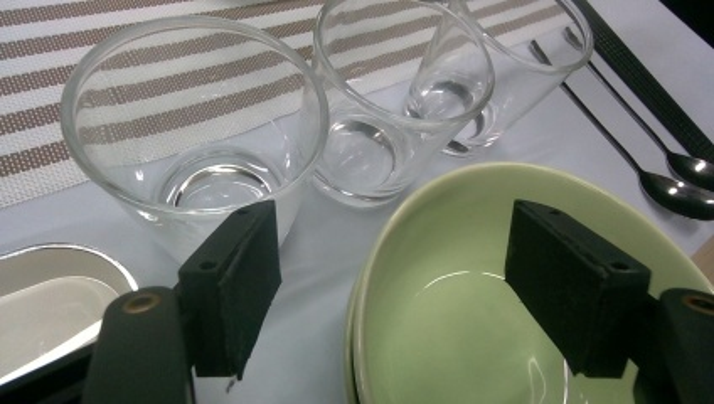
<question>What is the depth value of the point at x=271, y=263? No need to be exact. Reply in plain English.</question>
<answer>The z-distance from the camera to the point at x=271, y=263 is 0.09 meters.</answer>
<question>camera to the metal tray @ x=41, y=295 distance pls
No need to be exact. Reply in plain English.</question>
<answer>The range from the camera to the metal tray @ x=41, y=295 is 0.14 meters.</answer>
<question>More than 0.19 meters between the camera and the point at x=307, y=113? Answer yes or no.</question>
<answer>No.</answer>
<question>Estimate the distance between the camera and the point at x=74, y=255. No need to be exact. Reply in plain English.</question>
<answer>The point at x=74, y=255 is at a depth of 0.14 meters.</answer>
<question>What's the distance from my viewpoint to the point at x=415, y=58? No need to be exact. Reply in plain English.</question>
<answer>The distance from the camera to the point at x=415, y=58 comes out to 0.26 meters.</answer>
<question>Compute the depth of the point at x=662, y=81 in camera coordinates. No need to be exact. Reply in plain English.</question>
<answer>Relative to the camera, the point at x=662, y=81 sits at a depth of 0.34 meters.</answer>
